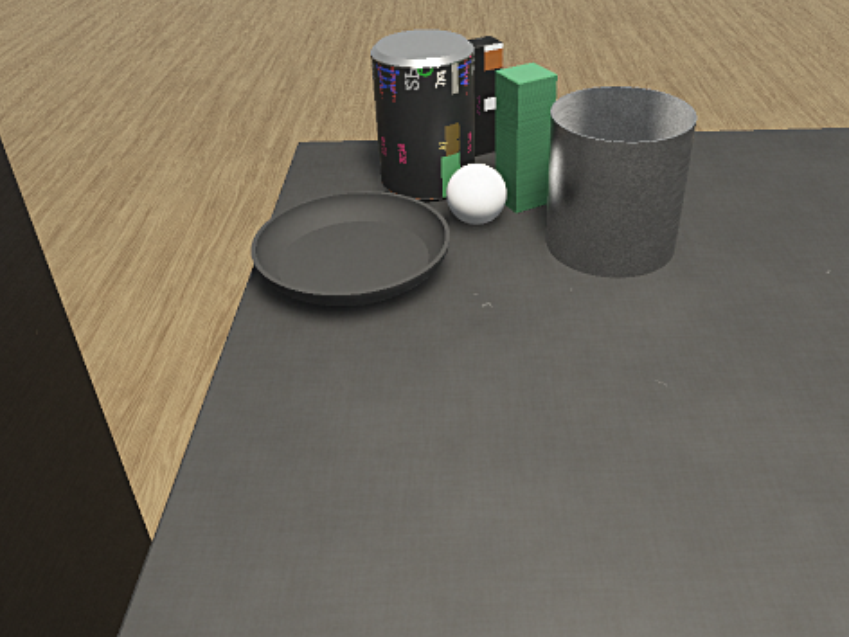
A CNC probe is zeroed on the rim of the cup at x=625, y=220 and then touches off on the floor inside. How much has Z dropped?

9.0 cm

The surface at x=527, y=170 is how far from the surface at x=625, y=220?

10.5 cm

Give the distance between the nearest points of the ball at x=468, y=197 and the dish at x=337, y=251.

1.5 cm

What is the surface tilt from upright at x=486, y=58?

0°

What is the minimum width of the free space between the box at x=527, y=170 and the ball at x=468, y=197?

0.8 cm

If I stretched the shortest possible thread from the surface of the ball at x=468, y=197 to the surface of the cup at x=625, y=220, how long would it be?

3.1 cm

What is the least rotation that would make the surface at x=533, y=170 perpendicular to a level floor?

0°

